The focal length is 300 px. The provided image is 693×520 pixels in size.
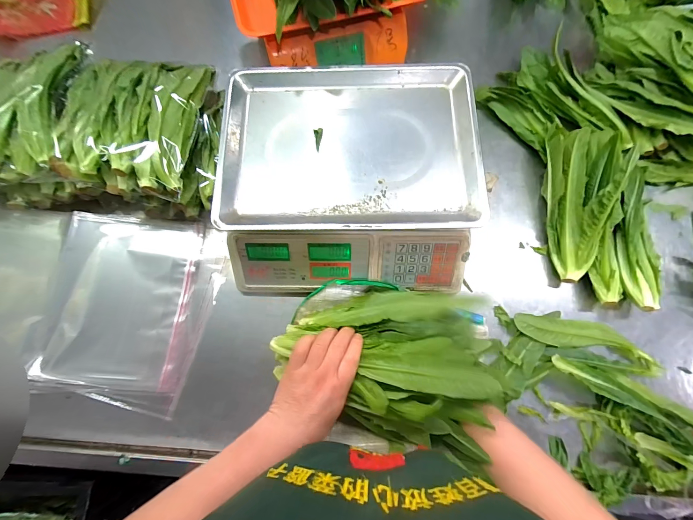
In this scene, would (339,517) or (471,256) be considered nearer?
(339,517)

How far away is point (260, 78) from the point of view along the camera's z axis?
1.391 ft

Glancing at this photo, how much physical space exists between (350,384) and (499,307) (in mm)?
258

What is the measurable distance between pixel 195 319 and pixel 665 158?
0.806 meters

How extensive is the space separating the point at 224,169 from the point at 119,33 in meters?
0.559

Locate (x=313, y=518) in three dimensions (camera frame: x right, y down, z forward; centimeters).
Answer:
(-2.2, 17.1, 19.8)

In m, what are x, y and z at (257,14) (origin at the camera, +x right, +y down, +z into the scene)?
(-0.133, -0.366, 0.446)

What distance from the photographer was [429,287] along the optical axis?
1.432 feet

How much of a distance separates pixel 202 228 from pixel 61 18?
0.532m

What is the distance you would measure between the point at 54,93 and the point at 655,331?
0.933 m

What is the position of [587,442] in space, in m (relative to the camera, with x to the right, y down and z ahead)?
(0.330, 0.249, 0.408)

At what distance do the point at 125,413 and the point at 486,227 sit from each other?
597 millimetres

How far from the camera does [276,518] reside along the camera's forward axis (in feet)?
0.651

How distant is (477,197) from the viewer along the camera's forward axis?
0.374m

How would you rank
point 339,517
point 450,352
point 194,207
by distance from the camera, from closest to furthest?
point 339,517, point 450,352, point 194,207

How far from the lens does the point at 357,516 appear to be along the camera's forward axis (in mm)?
202

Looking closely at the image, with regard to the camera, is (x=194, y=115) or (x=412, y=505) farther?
(x=194, y=115)

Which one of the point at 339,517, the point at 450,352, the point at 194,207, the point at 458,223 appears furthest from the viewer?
the point at 194,207

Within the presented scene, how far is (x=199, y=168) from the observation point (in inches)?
17.75

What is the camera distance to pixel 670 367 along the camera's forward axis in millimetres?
438

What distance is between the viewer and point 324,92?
0.425 meters

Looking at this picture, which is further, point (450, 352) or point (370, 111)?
point (370, 111)

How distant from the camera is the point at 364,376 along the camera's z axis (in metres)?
0.347
